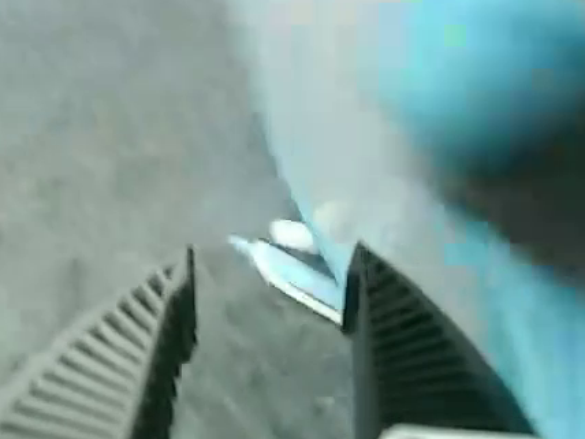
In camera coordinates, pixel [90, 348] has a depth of 9.7 cm.
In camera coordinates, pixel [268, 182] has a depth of 28.2 cm.
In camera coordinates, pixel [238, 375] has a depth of 22.6 cm.
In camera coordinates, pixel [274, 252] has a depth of 24.9 cm.
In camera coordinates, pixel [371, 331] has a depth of 10.1 cm.
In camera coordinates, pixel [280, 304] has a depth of 24.3 cm.
